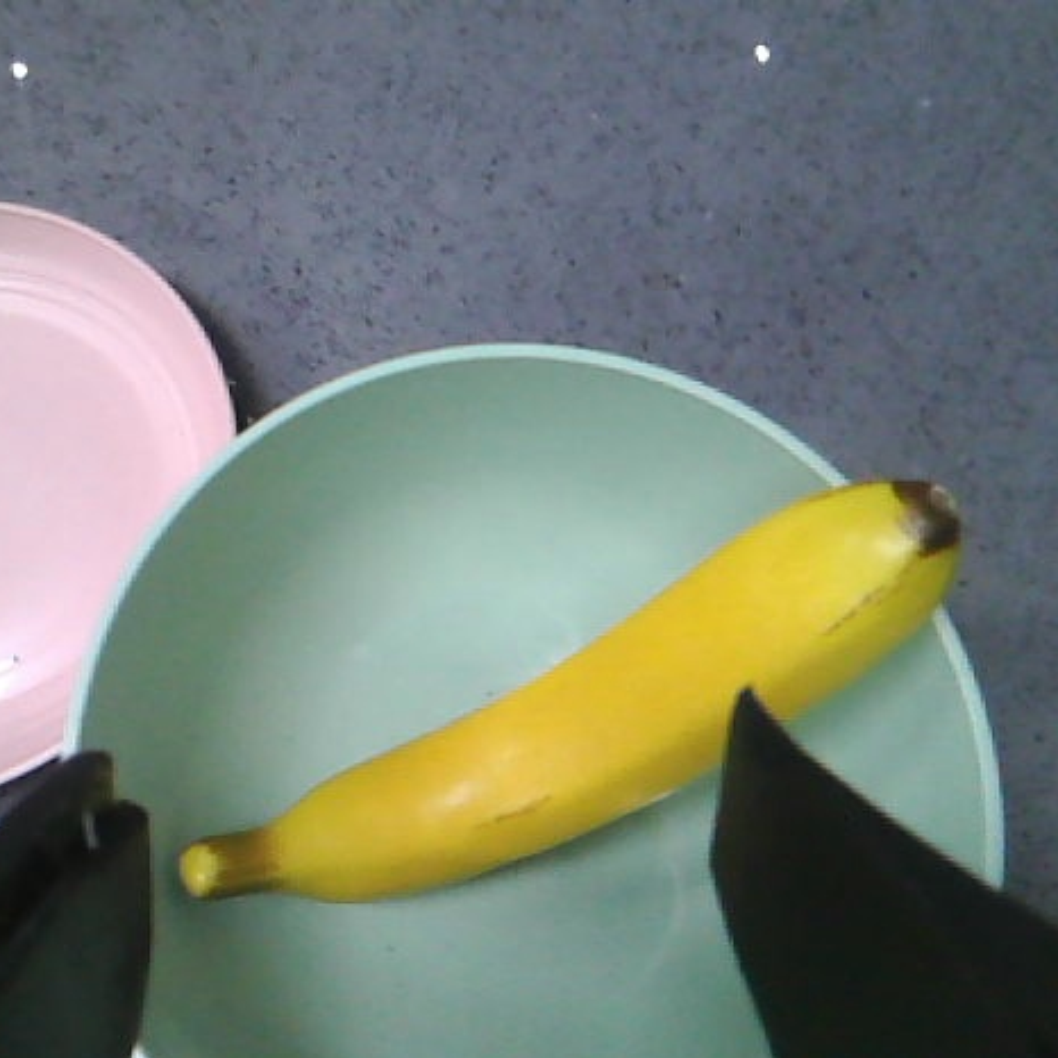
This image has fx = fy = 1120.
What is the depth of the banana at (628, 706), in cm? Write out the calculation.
Actual size ~ 18.0 cm
Edge pixels: (298, 894), (957, 520)
Size in pixels = sqrt((957 - 298)**2 + (894 - 520)**2) = 758 px
Distance from the camera = focal length * actual size / size in pixels = 1120 * 18.0 / 758 = 26.6 cm
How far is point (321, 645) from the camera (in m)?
0.32
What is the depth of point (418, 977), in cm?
30.0
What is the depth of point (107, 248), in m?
0.37
